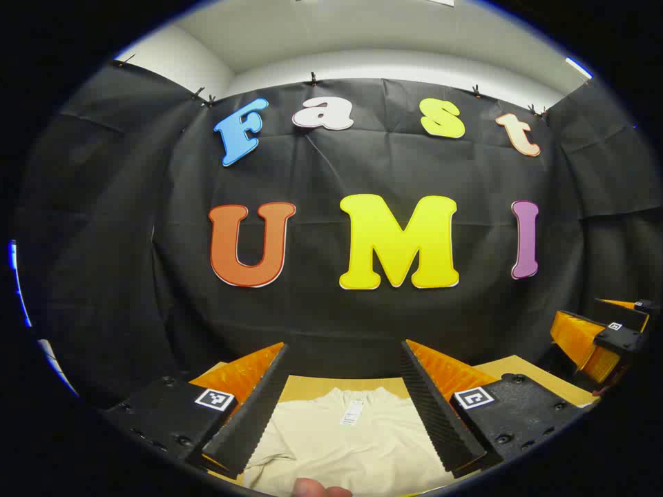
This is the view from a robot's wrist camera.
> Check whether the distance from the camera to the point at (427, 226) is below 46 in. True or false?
true
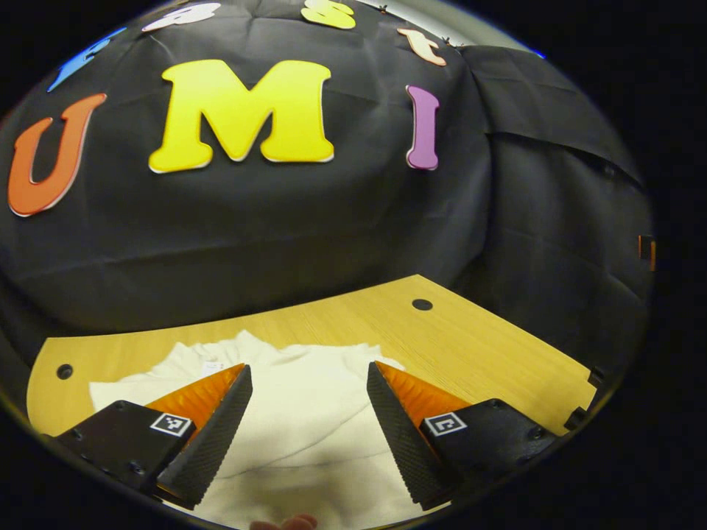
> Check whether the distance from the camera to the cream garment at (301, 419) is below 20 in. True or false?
true
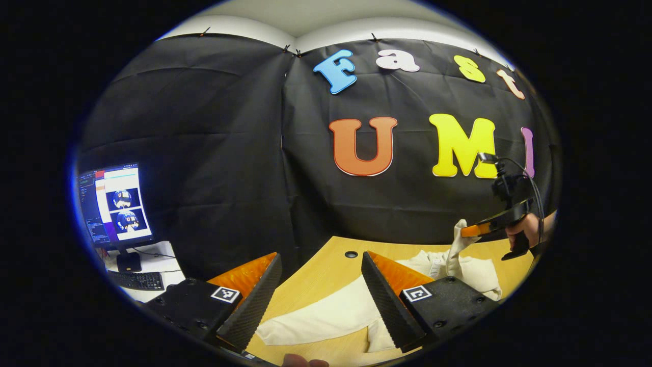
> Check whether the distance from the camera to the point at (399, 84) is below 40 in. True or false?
true
